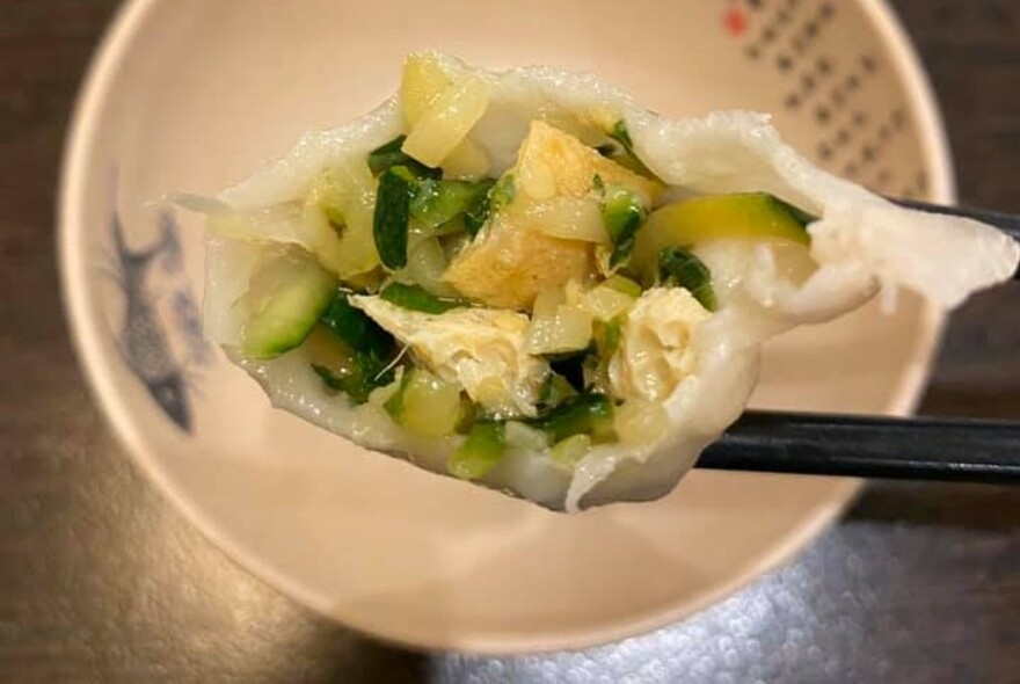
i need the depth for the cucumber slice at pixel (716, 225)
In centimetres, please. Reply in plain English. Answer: 13.3 centimetres.
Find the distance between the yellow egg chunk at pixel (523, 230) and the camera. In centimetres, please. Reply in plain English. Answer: I'd say 13.5 centimetres.
